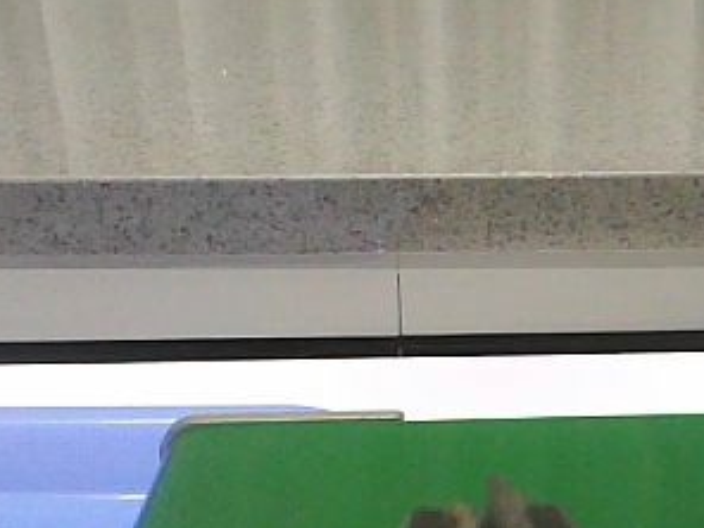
[request] Give me the range from the camera to the spot at x=617, y=460.
[reply] 36 cm
[request] What distance separates the spot at x=129, y=141 from the camera?
[reply] 62 cm
[request] how far is the spot at x=5, y=215 from the spot at x=536, y=260 in real life
[reply] 25 cm
[request] How far does the camera sit from the spot at x=5, y=215?
[reply] 58 cm
